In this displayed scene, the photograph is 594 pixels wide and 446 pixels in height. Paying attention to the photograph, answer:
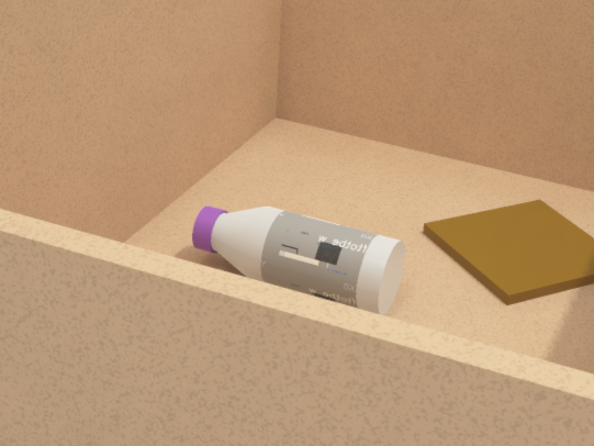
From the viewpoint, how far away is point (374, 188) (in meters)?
0.929

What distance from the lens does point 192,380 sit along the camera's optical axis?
397 millimetres

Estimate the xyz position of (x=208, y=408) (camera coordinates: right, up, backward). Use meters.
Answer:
(-0.030, -0.062, -0.400)

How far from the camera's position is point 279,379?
1.252ft

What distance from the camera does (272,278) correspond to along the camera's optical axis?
77.4 centimetres

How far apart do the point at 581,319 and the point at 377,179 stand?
0.228 m

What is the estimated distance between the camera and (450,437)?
363 millimetres

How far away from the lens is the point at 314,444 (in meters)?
0.387

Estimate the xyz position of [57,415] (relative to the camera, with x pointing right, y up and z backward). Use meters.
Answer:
(-0.086, -0.069, -0.431)

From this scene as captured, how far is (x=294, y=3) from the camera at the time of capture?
98.4 cm

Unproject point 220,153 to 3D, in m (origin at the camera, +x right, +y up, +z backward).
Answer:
(-0.061, 0.055, -0.947)

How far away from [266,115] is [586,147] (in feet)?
0.888

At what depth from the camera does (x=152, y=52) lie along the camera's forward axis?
0.805 m

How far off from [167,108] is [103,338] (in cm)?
45.7

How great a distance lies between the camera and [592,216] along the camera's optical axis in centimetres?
90.6
